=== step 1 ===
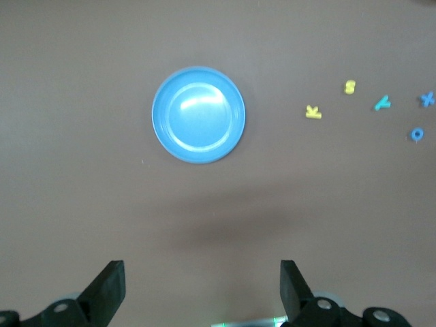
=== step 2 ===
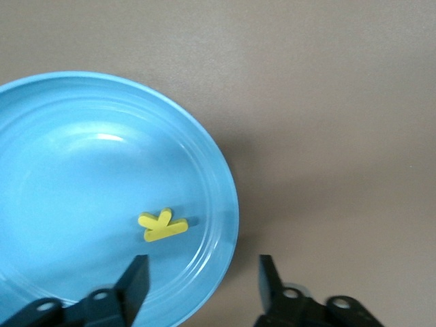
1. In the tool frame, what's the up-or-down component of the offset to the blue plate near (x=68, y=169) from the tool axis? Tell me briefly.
That's 58 millimeters up, gripper frame.
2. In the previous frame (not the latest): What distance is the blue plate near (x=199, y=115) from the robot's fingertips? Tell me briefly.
About 443 millimeters straight-line.
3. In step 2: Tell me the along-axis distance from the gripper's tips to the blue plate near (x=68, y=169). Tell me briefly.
About 22 millimeters, forward only.
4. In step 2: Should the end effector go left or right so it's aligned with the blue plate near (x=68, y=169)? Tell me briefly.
Left, that's it.
